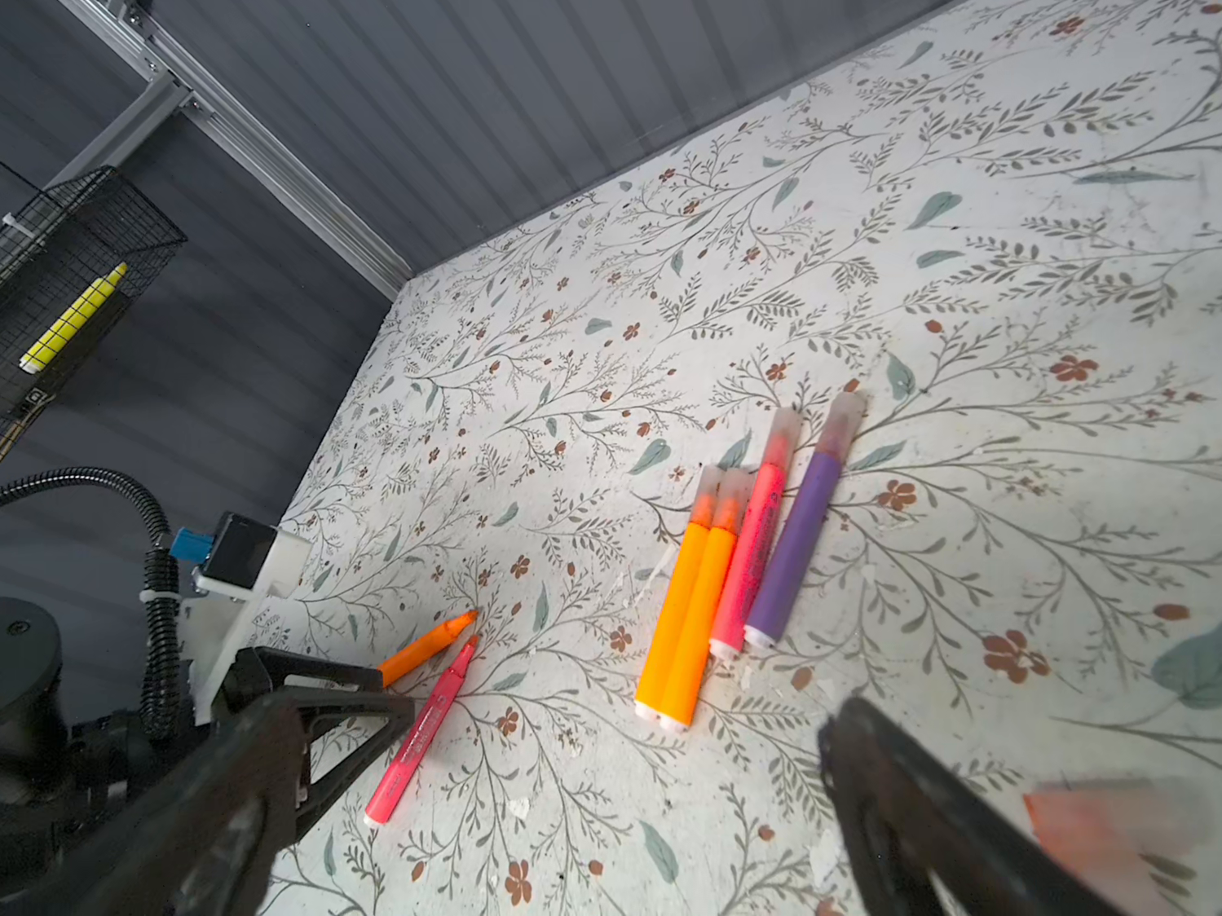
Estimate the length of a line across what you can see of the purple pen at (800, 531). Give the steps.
Actual size ≈ 13.8 cm
Edges: (755, 647), (855, 392)
Size in pixels = √((855 - 755)² + (647 - 392)²) = 274 px
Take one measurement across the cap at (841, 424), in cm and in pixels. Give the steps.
Actual size ≈ 3.7 cm
Edges: (830, 455), (854, 392)
Size in pixels = √((854 - 830)² + (455 - 392)²) = 67 px
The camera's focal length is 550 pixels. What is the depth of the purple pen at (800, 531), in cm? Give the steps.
Distance = focal length · actual size / size in pixels = 550 · 13.8 / 274 = 27.7 cm
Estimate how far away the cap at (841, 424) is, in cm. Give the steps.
Distance = focal length · actual size / size in pixels = 550 · 3.7 / 67 = 30.4 cm
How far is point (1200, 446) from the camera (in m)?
0.207
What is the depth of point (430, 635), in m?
0.401
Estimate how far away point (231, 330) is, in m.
0.736
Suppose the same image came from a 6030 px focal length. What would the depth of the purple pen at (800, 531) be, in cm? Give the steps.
Distance = focal length · actual size / size in pixels = 6030 · 13.8 / 274 = 303.7 cm
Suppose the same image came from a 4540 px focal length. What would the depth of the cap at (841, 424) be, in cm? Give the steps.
Distance = focal length · actual size / size in pixels = 4540 · 3.7 / 67 = 250.7 cm
